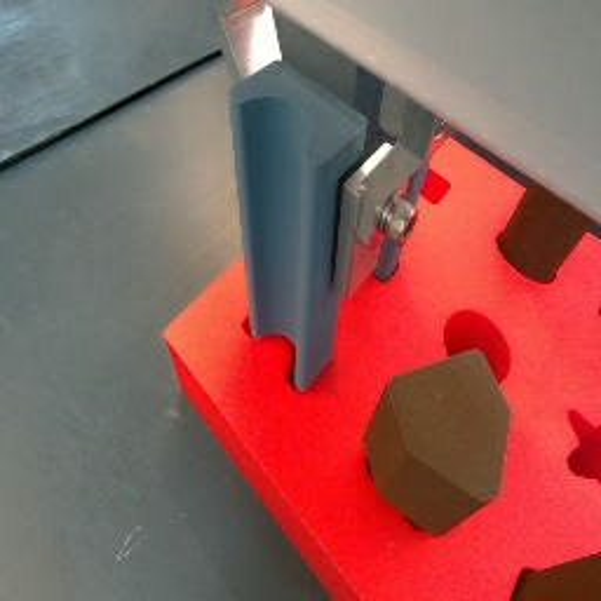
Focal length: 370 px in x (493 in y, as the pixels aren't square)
In this picture, how far from the camera is the spot at 524,557? In mm, please.
150
I want to know how far the spot at 102,299 is from the camera. In mm, please.
255
Depth estimate for the spot at 334,566, please. In mm, please.
149
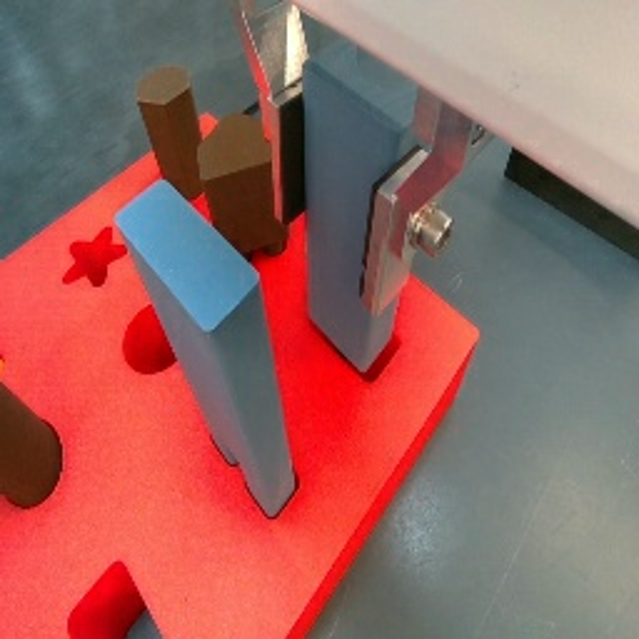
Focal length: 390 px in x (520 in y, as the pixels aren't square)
In this picture, how far from the camera is the spot at 73,495? In mm, please.
168
I want to know how far the spot at 98,290 is from the camera. In mm, please.
220
Depth estimate for the spot at 260,497, please. In mm, please.
145
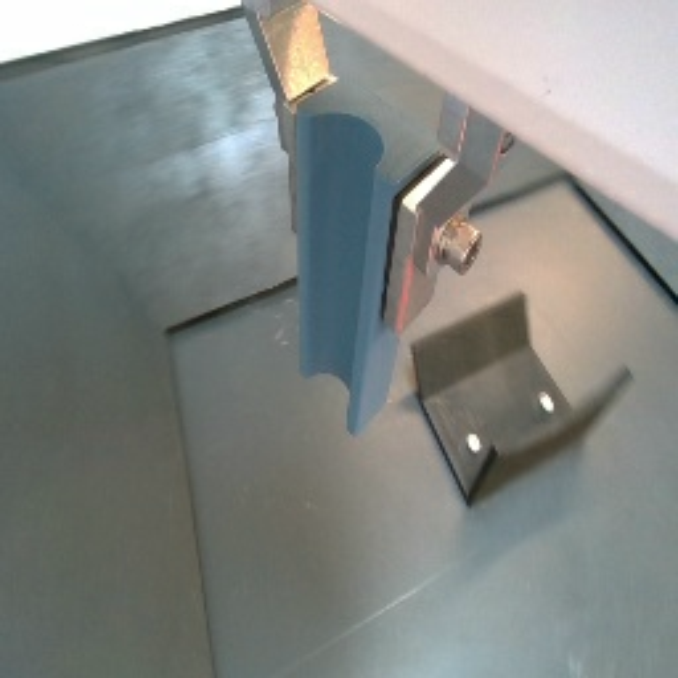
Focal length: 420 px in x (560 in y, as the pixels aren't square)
In this picture, how far from the camera is the spot at 390,252? In mm, please.
118
I want to know how far the spot at 536,70 is from the camera. In mm, please.
66
Depth estimate for the spot at 186,353, please. In mm, please.
403
